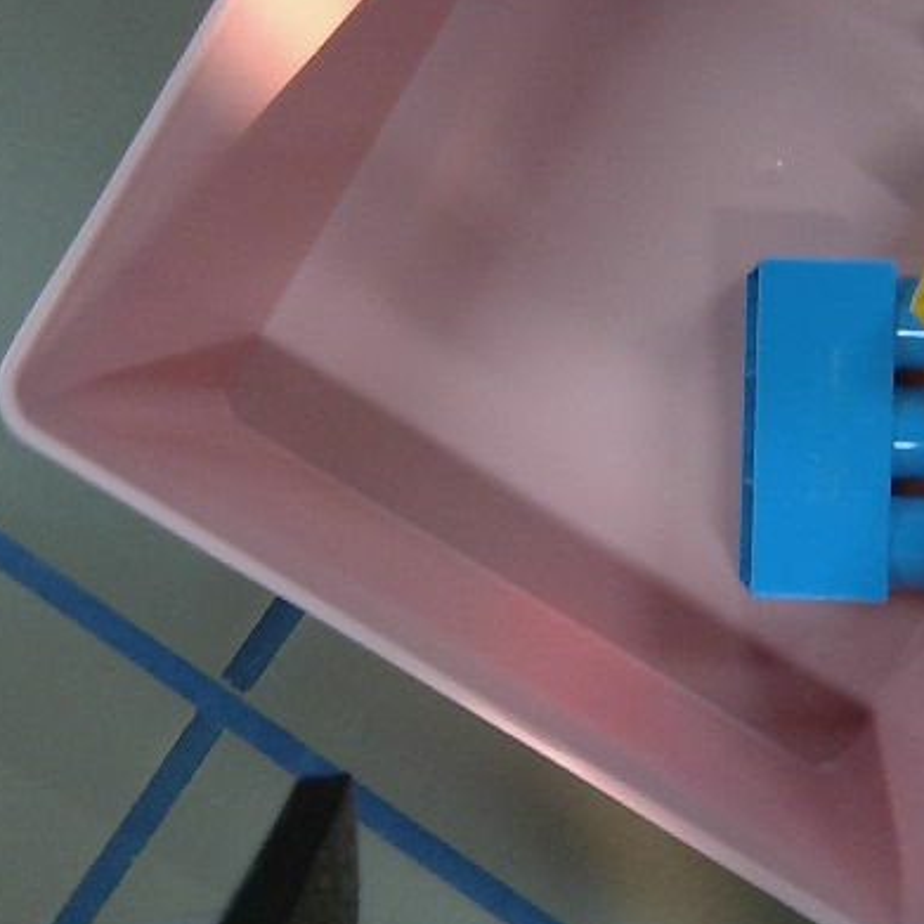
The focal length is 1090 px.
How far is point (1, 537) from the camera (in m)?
0.370
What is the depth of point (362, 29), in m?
0.317
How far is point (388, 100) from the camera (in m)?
0.359
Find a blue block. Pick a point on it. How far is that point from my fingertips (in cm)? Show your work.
Where the fingertips would meet: at (679, 788), depth ~ 16.0 cm
Blue block: at (833, 433), depth ~ 31.8 cm
Forward = object depth - fingertip depth = 31.8 - 16.0 = 15.8 cm
Right of the fingertips ~ 5.6 cm
Down from the fingertips ~ -4.6 cm
Distance = sqrt(forward**2 + right**2 + down**2) = sqrt(15.8**2 + 5.6**2 + (-4.6)**2) = 17.4 cm
